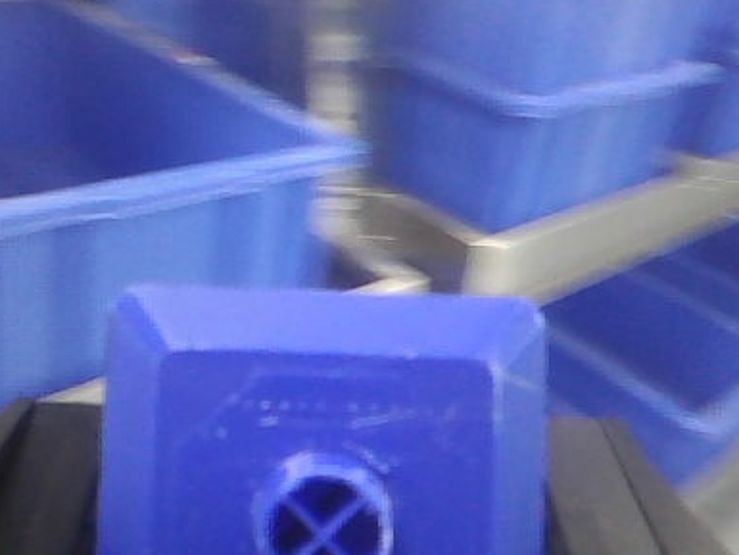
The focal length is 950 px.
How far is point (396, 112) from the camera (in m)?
1.04
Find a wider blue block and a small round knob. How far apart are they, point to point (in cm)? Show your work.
Wider blue block: pixel (273, 408), depth ≈ 9.3 cm
Small round knob: pixel (323, 530), depth ≈ 9.2 cm
Offset in the image plane ≈ 1.3 cm
Depth offset = 9.3 - 9.2 = 0.1 cm
Total distance = √(offset in the image plane² + depth offset²) = √(1.3² + 0.1²) = 1.3 cm
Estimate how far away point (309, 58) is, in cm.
89.6
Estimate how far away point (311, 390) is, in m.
0.09
